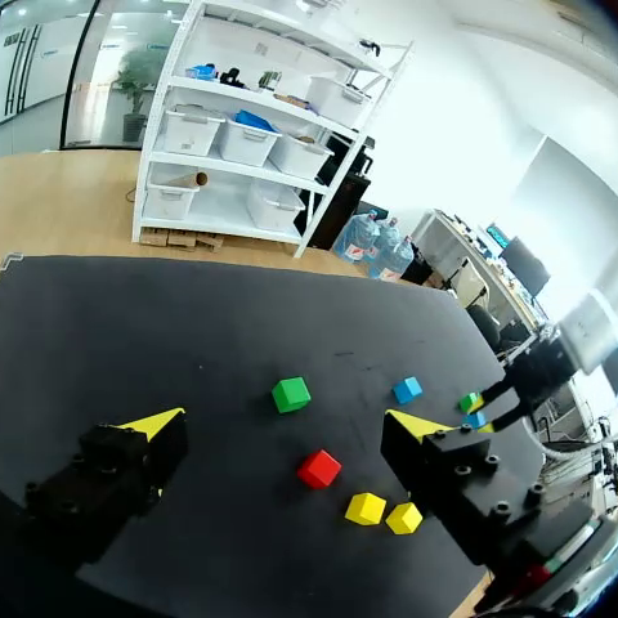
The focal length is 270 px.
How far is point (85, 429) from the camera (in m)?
0.20
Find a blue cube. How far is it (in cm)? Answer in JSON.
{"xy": [407, 389], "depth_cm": 37.6}
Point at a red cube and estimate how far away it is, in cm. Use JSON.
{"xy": [318, 470], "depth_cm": 24.2}
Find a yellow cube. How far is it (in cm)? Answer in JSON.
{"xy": [365, 511], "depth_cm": 22.2}
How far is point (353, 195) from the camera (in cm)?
178.3
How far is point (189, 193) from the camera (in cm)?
131.3
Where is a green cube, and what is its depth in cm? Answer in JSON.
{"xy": [290, 393], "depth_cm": 29.4}
